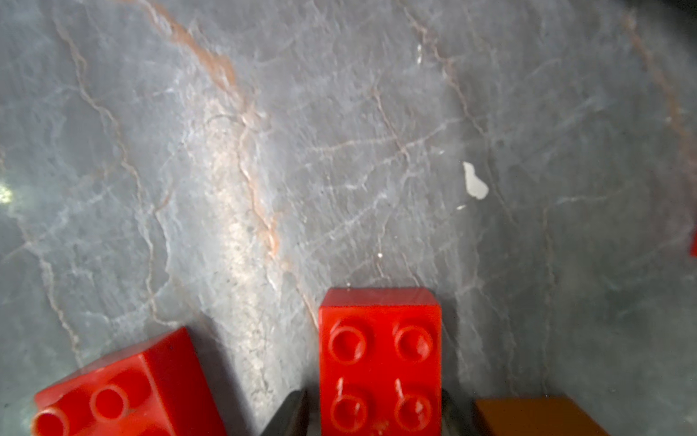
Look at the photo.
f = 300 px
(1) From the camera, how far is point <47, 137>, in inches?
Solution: 4.0 inches
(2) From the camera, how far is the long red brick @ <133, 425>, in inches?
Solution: 3.2 inches
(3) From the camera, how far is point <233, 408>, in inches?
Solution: 3.9 inches
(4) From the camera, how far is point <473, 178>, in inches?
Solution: 3.6 inches
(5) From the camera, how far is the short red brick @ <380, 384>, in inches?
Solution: 2.9 inches
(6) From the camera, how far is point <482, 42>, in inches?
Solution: 3.6 inches
